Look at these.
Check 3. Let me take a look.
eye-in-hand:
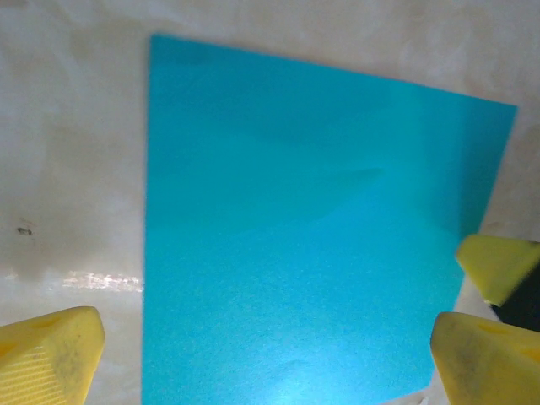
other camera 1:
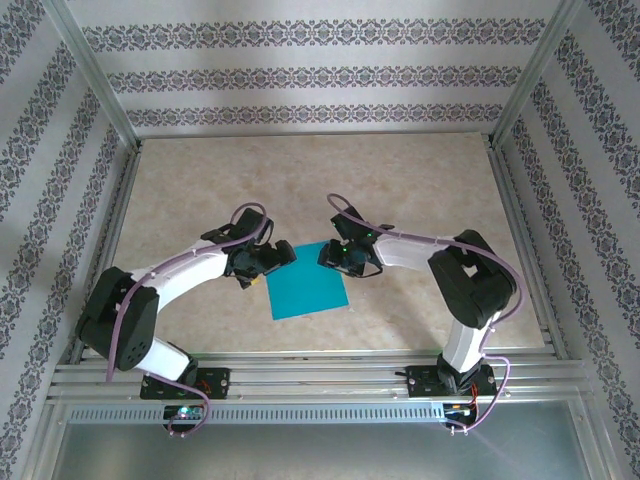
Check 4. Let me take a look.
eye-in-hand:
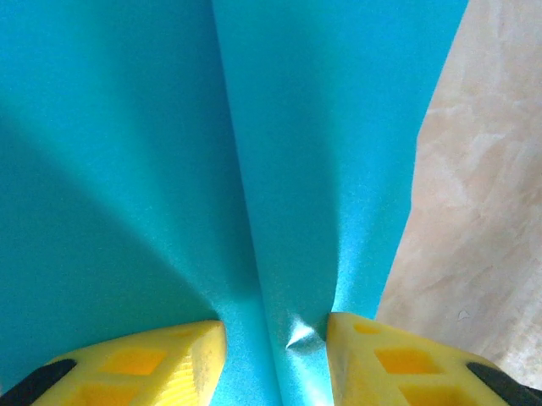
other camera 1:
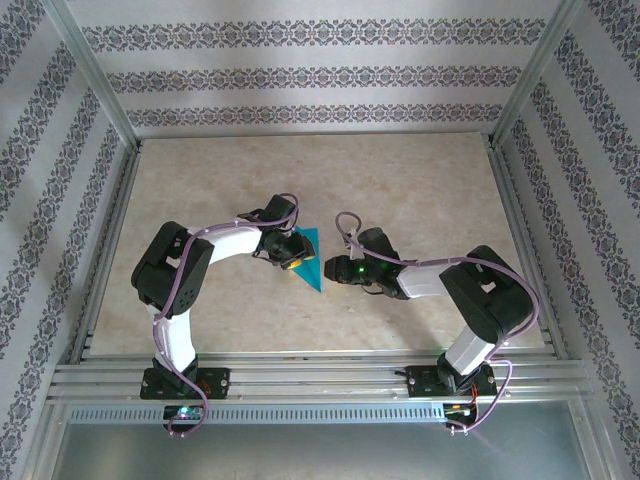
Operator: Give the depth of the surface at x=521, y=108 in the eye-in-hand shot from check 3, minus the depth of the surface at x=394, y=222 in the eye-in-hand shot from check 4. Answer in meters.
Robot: 0.088 metres
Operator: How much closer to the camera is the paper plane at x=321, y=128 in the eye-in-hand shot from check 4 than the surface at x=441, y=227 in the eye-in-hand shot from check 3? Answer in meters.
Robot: 0.114 metres
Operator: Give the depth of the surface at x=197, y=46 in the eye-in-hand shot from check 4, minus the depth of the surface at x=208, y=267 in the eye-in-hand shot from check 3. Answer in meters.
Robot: -0.078 metres
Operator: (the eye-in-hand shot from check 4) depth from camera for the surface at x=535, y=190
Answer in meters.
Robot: 0.130 metres
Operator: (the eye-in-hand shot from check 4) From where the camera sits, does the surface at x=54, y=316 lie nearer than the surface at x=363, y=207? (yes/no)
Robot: Yes
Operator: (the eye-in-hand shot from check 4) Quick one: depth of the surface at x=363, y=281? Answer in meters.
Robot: 0.100 metres
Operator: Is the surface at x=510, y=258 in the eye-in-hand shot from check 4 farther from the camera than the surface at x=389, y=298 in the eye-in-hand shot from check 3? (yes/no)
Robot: No
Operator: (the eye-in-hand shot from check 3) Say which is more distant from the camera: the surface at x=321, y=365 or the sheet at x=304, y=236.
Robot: The surface at x=321, y=365
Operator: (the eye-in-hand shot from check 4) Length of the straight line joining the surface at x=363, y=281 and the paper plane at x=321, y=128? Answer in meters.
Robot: 0.050 metres
